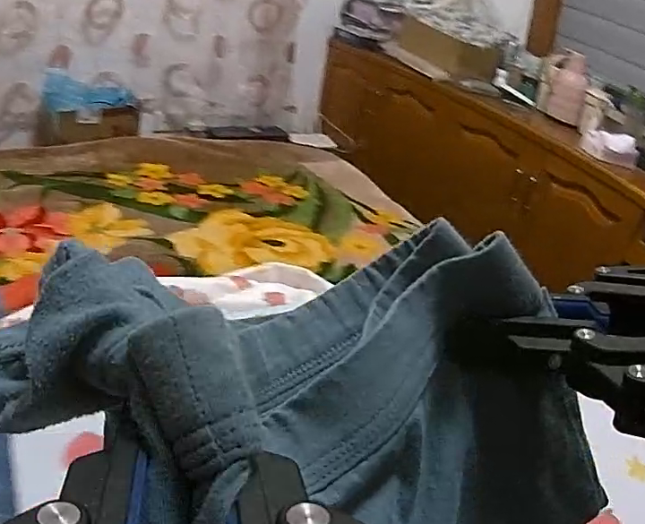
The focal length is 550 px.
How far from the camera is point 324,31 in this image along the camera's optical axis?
2126mm

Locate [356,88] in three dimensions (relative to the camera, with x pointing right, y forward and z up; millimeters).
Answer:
(151, 2093, 669)

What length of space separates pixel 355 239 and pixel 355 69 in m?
1.156

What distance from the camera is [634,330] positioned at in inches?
8.33

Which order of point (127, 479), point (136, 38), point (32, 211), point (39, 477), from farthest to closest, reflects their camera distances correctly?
point (136, 38) > point (32, 211) > point (39, 477) > point (127, 479)

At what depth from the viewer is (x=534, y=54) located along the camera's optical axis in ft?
5.931

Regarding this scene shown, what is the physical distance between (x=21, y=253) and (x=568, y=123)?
1.579 meters

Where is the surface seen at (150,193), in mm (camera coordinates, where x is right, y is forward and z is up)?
(-359, 1129, 148)

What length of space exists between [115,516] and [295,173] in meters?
1.346

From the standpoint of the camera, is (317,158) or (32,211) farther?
(317,158)

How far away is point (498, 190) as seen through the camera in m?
1.615

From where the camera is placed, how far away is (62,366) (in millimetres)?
106

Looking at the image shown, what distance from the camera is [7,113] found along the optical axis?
5.354 ft

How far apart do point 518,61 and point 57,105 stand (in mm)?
1591

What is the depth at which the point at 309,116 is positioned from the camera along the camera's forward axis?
227.7 centimetres

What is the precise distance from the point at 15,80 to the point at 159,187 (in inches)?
35.99

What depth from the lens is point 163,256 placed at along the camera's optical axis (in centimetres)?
95.1

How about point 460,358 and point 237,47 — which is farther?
point 237,47

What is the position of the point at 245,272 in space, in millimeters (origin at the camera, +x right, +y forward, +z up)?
(-122, 867, -17)

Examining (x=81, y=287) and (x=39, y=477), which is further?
(x=39, y=477)

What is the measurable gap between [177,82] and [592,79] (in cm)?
148.5

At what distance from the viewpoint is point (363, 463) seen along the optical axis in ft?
0.467

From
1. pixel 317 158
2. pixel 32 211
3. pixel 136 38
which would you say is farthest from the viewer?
pixel 136 38
